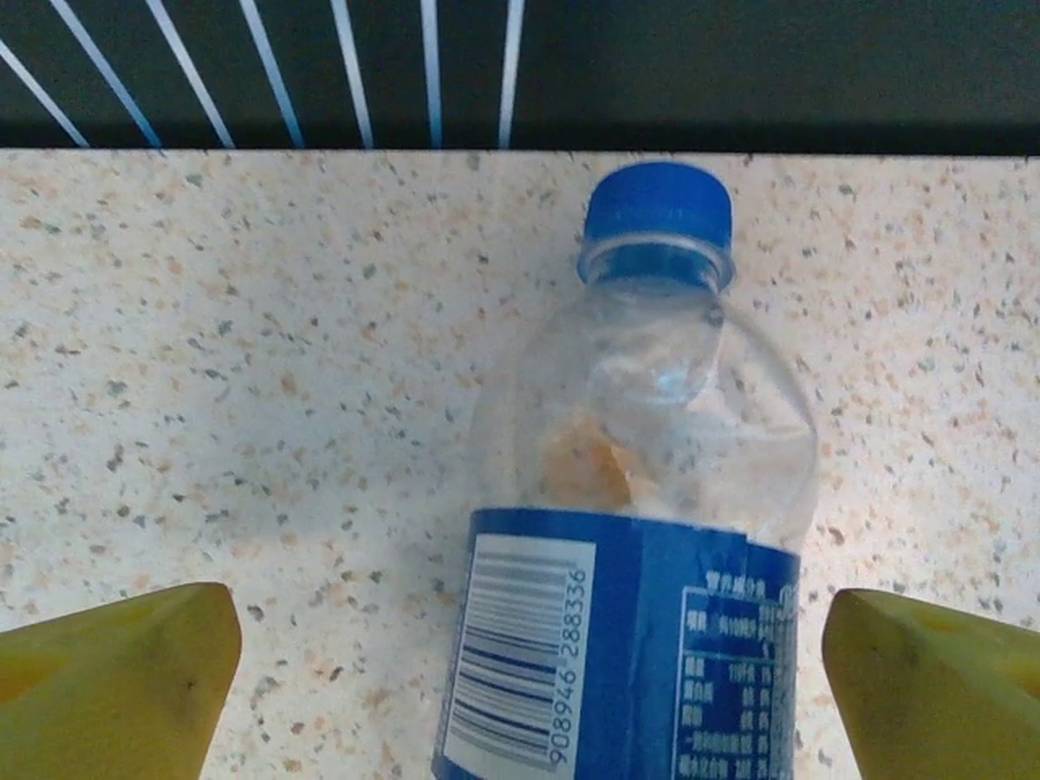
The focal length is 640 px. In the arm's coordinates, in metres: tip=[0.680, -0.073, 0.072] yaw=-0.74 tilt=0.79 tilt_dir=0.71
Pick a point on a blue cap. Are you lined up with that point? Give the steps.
Blue cap: pixel (657, 202)
Where the gripper would land if it went straight down: (503, 610)
Error right in the image ≈ 0.025 m
Error up in the image ≈ 0.077 m
Image right, in the arm's axes = (cos(yaw), sin(yaw)) = (cos(-0.74), sin(-0.74)) = (0.738, -0.674)
Image up, in the arm's axes = (-sin(yaw), cos(yaw)) = (0.674, 0.738)
Move = error right × image right + error up × image up = 0.025 × (0.738, -0.674) + 0.077 × (0.674, 0.738) = (0.070, 0.040) m
New position = tip + move = (0.680, -0.073) + (0.070, 0.040) = (0.750, -0.033) m
Distance to move = √(0.070² + 0.040²) = 0.081 m
Lined up (within 0.02 m)? 0.081 ≥ 0.02, so no
